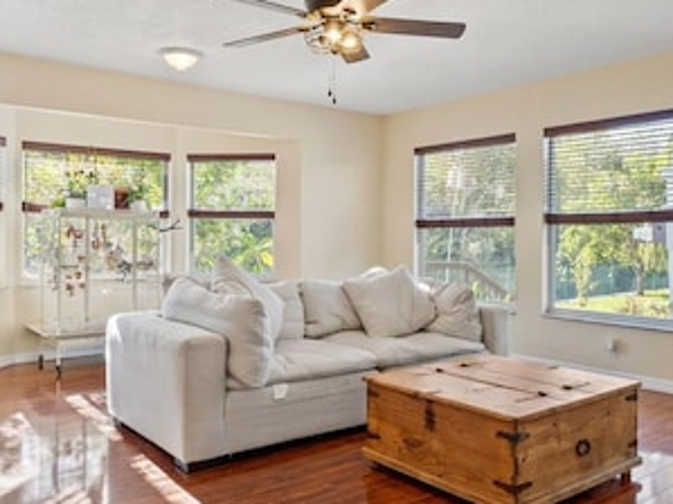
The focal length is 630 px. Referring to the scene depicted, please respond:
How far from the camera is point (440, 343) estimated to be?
412 centimetres

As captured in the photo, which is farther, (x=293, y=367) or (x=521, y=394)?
(x=293, y=367)

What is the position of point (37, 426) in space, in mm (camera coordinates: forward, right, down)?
(3998, -1777, 1050)

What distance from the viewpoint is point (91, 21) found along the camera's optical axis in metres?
4.03

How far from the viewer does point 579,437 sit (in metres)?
2.67

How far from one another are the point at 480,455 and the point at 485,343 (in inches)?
72.7

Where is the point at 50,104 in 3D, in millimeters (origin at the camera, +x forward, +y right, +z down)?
(4964, -2110, -1103)

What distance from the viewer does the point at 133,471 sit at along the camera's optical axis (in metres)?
3.19

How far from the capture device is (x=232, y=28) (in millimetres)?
4106

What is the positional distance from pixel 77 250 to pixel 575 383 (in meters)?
4.69

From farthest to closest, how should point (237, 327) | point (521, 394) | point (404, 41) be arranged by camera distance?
1. point (404, 41)
2. point (237, 327)
3. point (521, 394)

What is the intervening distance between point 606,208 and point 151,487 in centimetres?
384

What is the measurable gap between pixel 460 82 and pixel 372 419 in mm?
3370

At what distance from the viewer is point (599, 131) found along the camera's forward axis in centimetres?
493

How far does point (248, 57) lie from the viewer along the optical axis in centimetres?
474

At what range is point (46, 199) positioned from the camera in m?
6.17

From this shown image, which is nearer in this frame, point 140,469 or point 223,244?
point 140,469

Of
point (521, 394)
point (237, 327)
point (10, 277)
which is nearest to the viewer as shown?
point (521, 394)

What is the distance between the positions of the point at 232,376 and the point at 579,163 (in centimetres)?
342

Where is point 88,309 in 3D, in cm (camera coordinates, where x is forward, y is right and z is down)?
(614, -227, 53)

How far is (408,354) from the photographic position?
12.9 ft

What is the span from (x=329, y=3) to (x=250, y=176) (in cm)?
383
